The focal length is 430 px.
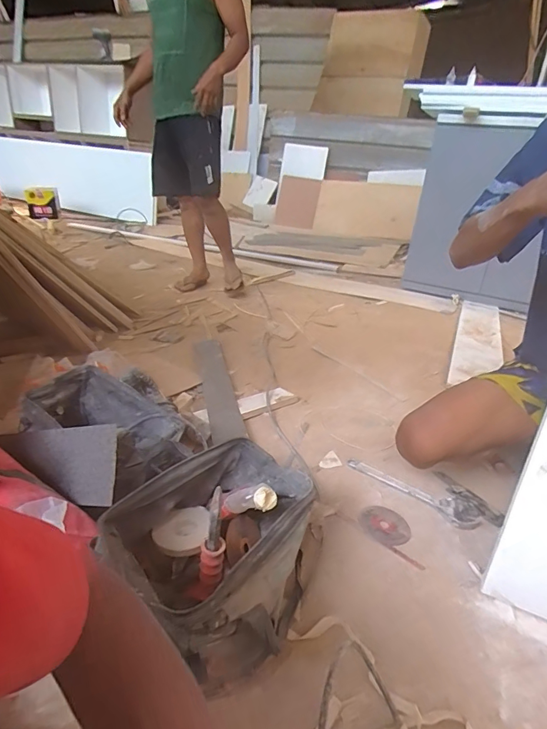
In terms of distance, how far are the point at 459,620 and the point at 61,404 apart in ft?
2.799

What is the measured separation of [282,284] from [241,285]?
0.399 meters

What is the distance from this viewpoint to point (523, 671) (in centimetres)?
59.6

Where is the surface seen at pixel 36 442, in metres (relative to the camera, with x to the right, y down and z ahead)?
(-0.415, 0.136, 0.747)

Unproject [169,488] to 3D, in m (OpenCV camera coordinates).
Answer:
(-0.156, 0.185, 0.637)

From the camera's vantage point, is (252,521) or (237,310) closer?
(252,521)

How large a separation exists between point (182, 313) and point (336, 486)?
1225mm

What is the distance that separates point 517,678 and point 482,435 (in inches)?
14.54

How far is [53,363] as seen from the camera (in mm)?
1128

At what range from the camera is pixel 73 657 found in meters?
0.297

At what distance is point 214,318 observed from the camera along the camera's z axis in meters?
1.894

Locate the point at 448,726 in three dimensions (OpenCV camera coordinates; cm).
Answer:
(21.5, 44.5, 52.3)

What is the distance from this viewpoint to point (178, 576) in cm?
62.4

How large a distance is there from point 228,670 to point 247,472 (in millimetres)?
304

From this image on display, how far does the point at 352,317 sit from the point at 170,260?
1381mm

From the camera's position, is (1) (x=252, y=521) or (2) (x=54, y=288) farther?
(2) (x=54, y=288)

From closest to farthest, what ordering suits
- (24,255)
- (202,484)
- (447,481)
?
1. (202,484)
2. (447,481)
3. (24,255)

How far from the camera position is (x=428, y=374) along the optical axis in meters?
1.472

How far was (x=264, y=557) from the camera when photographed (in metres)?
0.581

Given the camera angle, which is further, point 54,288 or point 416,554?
point 54,288

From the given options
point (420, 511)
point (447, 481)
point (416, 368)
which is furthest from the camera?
point (416, 368)

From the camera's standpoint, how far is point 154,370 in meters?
1.409

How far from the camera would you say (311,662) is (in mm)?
582
